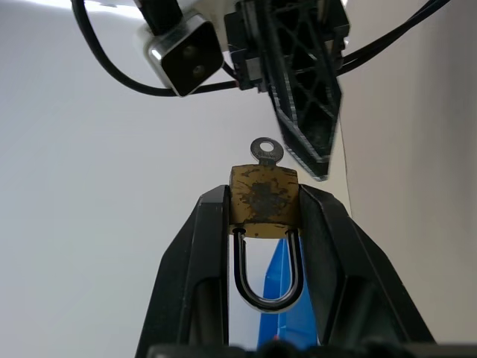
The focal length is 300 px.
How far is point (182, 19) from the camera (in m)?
0.150
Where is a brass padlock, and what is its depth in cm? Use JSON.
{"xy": [264, 188], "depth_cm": 9.3}
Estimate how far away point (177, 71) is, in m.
0.161
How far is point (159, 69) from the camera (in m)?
0.156
